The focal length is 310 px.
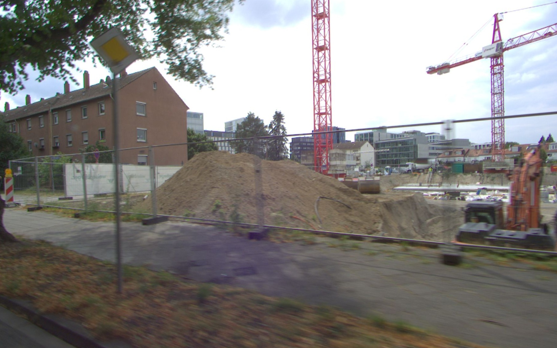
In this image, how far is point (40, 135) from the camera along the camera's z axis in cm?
3995

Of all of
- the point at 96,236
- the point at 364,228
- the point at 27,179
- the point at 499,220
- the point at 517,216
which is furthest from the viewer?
the point at 27,179

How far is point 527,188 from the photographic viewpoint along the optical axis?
40.1 ft

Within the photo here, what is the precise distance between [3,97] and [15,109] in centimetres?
6335

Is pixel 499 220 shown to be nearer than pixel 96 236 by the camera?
No

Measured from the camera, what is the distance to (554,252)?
350 inches

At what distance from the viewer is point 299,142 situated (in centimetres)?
603

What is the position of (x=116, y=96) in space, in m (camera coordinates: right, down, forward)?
(-1.90, -0.87, 3.60)

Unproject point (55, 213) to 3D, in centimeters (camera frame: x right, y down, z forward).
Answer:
(-772, 132, 1058)

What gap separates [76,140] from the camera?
35.3m

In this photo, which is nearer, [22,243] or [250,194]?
[22,243]

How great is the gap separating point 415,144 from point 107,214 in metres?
8.88

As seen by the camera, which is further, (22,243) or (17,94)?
(17,94)

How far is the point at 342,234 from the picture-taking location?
570 inches

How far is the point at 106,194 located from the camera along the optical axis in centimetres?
1929

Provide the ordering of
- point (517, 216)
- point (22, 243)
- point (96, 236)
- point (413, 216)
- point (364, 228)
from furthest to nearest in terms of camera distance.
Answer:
point (413, 216) > point (364, 228) > point (517, 216) > point (96, 236) > point (22, 243)

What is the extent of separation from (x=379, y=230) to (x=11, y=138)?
107 feet

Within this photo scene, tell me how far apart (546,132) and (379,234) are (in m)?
11.5

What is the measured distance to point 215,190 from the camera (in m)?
13.7

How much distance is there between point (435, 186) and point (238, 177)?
66.9m

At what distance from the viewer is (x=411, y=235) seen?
1877 centimetres

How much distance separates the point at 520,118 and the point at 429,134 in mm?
1073

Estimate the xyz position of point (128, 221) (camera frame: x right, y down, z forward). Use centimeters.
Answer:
(-426, 129, 878)
